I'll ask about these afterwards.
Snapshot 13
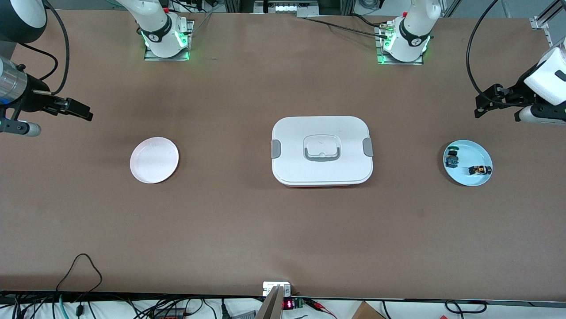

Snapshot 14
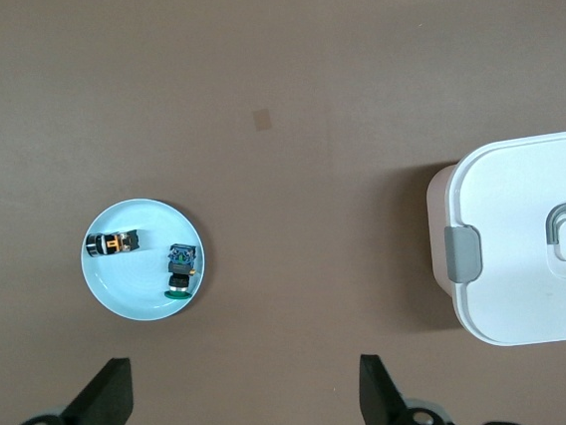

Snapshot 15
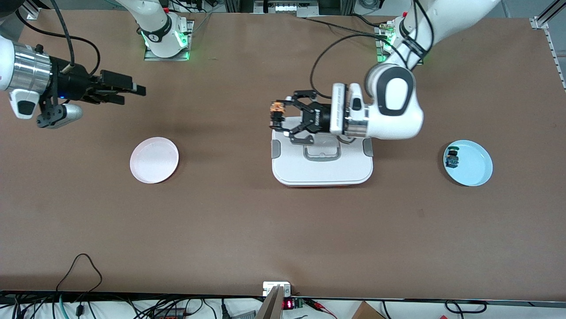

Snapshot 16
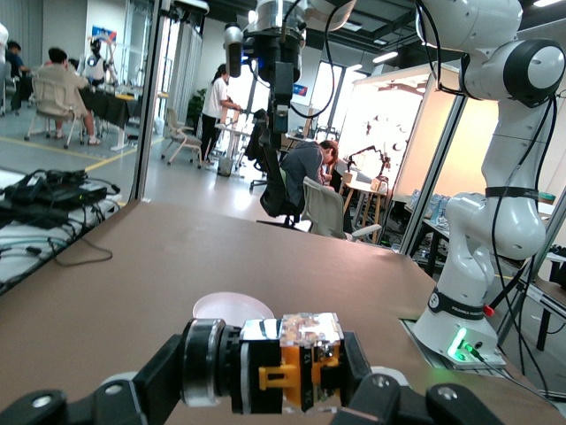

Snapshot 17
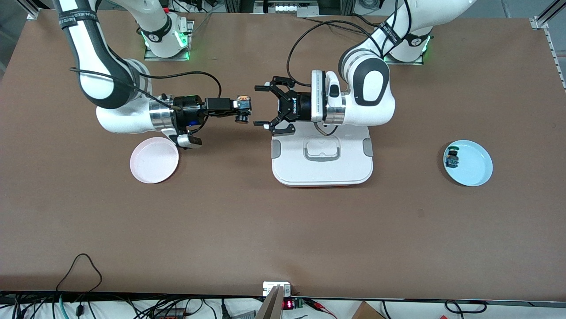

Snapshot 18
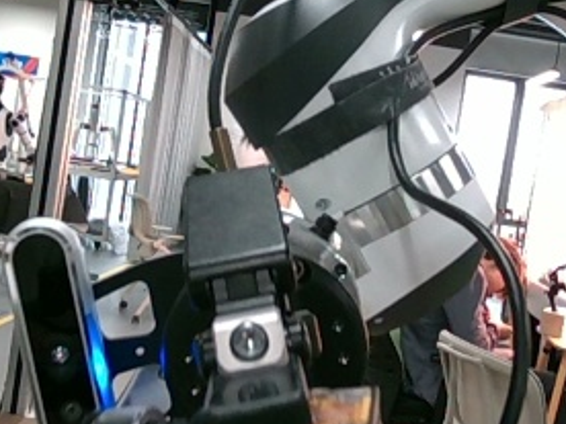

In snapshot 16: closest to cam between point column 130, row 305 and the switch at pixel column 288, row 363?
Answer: The switch at pixel column 288, row 363
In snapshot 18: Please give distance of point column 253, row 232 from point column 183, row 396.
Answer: 61 millimetres
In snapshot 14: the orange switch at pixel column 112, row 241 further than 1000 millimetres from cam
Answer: Nope
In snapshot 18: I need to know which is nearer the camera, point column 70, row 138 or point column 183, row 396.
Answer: Point column 183, row 396
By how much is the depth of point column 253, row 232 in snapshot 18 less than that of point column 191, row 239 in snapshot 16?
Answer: 902 millimetres
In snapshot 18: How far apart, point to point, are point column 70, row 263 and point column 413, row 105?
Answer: 196 millimetres
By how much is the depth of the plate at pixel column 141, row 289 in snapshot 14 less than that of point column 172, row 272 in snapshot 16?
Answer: 344 millimetres
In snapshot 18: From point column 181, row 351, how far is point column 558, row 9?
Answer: 306 millimetres
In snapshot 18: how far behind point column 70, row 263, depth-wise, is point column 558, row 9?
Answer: 157 millimetres
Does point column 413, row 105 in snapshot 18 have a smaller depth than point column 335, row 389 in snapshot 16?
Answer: Nope
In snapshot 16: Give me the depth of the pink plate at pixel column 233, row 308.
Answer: 815 millimetres
